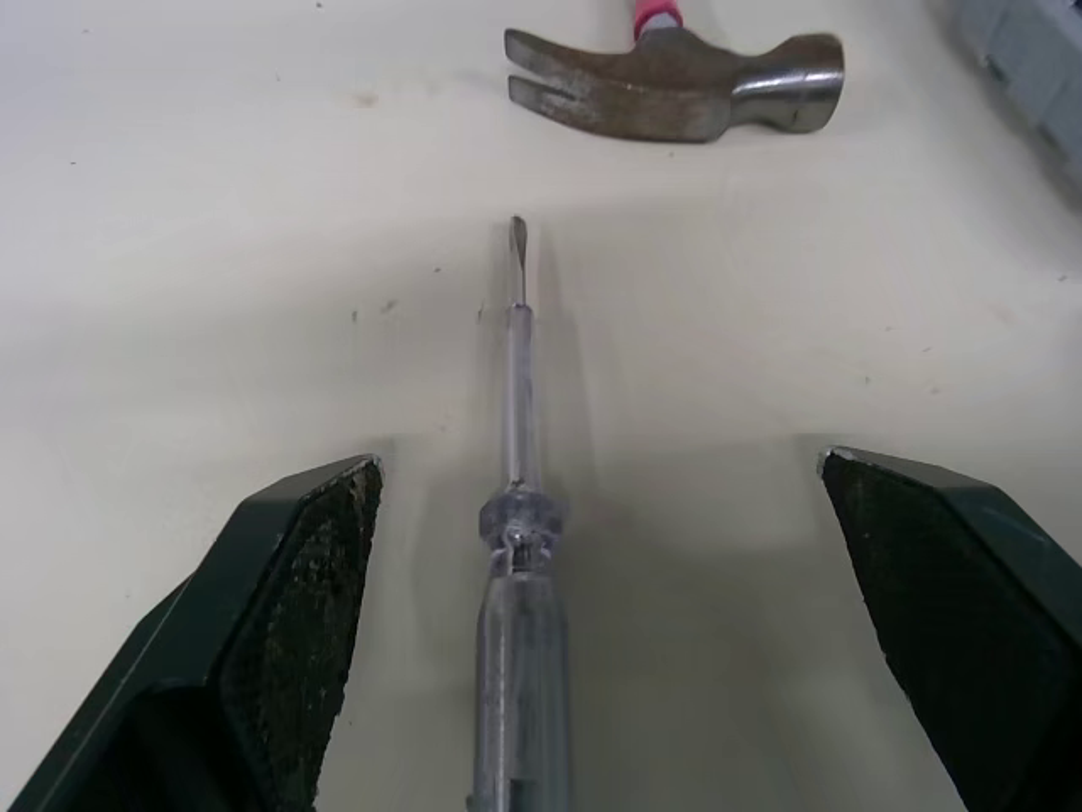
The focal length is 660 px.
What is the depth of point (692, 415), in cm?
11.0
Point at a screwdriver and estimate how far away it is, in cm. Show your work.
Pixel: (513, 559)
Endpoints: (480, 514), (562, 514)
Size in the image = 562 - 480 = 82 px
Real size: about 1.2 cm
Distance from the camera = focal length * real size / size in the image = 660 * 1.2 / 82 = 9.7 cm
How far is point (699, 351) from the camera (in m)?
0.116
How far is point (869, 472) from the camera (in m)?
0.086
